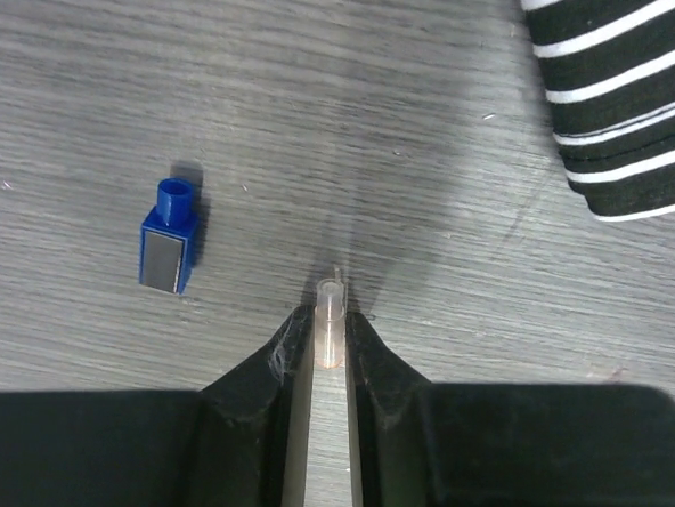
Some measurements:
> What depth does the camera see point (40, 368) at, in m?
0.180m.
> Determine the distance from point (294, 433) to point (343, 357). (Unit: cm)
7.8cm.
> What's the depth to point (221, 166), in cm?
11.9cm.
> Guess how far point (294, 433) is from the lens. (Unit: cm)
8.6cm.
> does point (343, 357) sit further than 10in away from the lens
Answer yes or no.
No.
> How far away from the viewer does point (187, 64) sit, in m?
0.104m.
